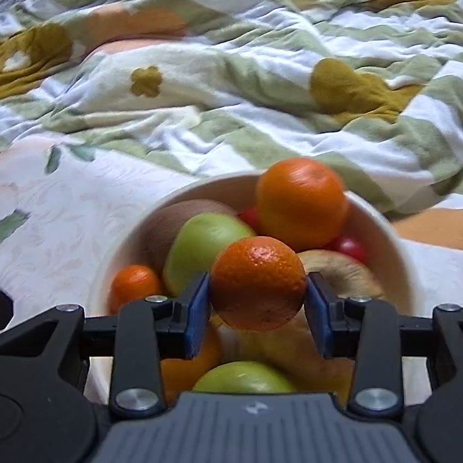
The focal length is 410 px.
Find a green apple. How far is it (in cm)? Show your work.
Pixel: (205, 234)
Endpoints: (162, 273), (234, 217)
Apparent size = √((234 − 162)² + (273 − 217)²) = 91 px
Real size ≈ 4.9 cm
Distance from the camera = focal length × real size / apparent size = 410 × 4.9 / 91 = 22.1 cm
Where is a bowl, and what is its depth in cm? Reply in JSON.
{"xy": [390, 267], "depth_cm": 23.3}
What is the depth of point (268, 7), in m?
0.807
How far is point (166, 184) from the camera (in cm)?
34.3
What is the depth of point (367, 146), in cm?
49.7
